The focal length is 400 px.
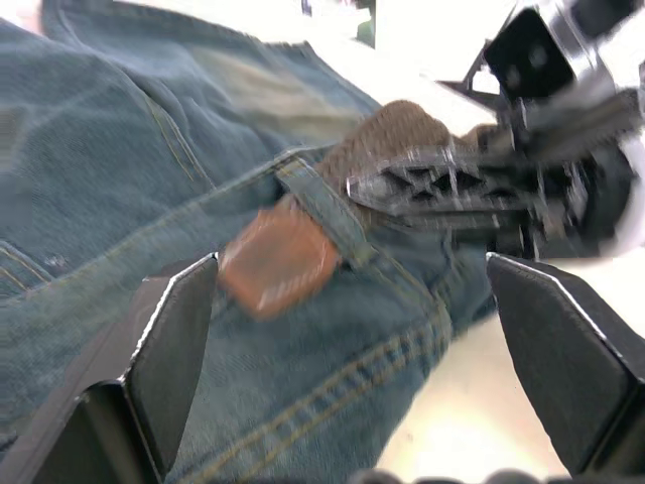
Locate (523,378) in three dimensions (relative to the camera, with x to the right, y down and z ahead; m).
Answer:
(0.044, 0.031, 0.085)

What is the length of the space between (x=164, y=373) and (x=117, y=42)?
0.33m

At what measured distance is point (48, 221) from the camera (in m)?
0.15

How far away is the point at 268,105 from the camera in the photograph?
32.8 cm

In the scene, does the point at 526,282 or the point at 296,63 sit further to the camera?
the point at 296,63

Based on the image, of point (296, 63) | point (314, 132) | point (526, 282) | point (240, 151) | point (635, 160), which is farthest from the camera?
point (296, 63)

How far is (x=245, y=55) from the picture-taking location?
1.328 feet

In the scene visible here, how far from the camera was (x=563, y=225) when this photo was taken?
0.15 m

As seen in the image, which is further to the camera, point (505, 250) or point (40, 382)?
point (505, 250)

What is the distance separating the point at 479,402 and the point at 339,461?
76 mm

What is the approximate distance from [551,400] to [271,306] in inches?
3.59

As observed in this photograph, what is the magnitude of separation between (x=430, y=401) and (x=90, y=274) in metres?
0.14

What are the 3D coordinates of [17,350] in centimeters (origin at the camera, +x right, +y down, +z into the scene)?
(-8.8, 3.3, 11.4)

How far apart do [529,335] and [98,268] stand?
5.52 inches

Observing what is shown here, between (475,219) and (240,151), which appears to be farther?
(240,151)

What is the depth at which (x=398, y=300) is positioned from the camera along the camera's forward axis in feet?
0.56

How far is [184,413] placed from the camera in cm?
7.8

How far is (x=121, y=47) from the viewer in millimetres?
304

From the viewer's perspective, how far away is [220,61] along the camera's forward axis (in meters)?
0.37

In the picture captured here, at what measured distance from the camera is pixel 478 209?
0.15 m

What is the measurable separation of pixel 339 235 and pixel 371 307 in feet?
0.12

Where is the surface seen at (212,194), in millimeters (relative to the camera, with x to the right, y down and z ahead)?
(-51, -20, 189)

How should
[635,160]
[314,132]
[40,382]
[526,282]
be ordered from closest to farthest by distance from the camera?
[526,282] < [40,382] < [635,160] < [314,132]
